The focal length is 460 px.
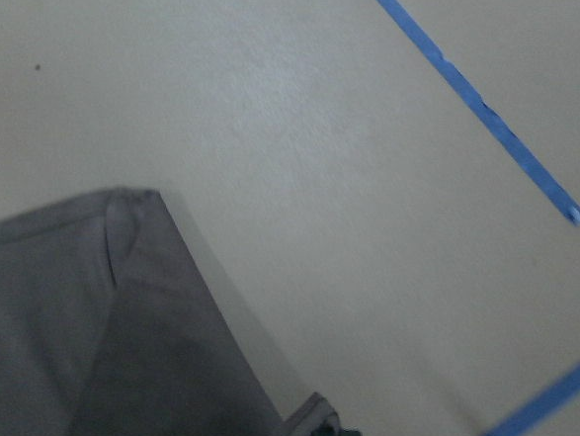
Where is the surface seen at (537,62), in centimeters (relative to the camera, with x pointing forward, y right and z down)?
(26.9, 14.8, -9.3)

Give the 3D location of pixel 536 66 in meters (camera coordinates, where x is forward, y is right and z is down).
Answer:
(0.268, 0.147, -0.090)

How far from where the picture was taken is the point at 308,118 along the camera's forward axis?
274mm

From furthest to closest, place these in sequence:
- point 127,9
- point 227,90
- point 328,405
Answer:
point 127,9
point 227,90
point 328,405

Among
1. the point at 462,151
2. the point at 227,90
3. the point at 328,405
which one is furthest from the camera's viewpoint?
the point at 227,90

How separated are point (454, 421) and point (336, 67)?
0.207 metres

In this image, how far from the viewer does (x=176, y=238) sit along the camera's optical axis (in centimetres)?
25.7

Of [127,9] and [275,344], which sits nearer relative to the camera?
[275,344]

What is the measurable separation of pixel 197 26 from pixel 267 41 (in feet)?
0.162

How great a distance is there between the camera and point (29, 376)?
0.245 m

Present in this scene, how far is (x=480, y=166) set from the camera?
254mm

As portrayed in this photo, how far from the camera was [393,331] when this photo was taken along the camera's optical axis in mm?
234

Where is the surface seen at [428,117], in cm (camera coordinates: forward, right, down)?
(26.6, 8.1, -5.9)

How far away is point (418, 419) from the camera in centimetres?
22.1

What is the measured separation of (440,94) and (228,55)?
0.134 m

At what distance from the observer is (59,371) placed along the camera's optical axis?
0.244 meters

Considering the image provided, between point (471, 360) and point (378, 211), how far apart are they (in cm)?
8.9

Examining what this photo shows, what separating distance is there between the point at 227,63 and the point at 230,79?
1.2cm

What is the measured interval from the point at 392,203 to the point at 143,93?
170 mm

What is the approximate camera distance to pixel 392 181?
25.7 cm

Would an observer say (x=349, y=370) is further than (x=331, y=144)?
No

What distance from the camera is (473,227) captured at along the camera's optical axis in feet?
0.804
